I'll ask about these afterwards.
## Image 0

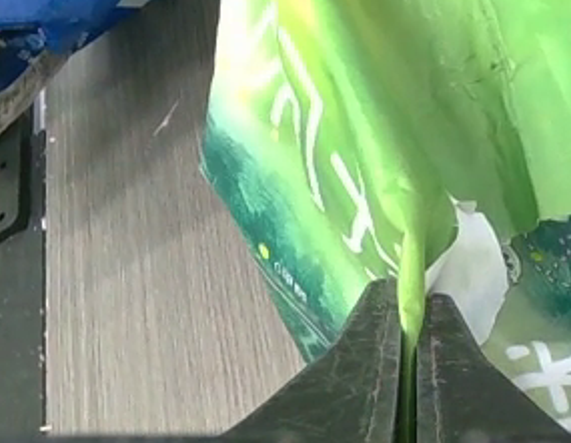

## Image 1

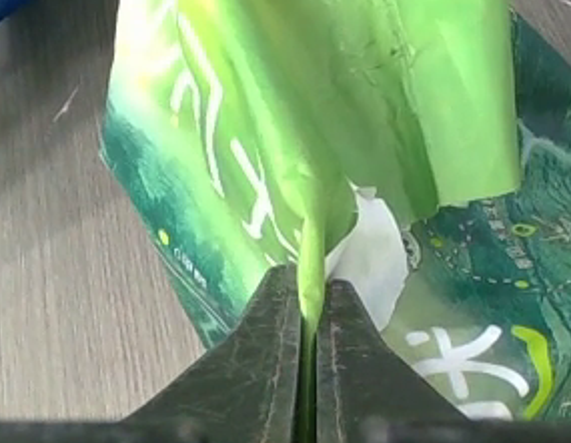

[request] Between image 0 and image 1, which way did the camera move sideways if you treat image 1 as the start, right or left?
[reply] left
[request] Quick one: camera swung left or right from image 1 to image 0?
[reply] left
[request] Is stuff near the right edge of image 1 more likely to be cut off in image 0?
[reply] yes
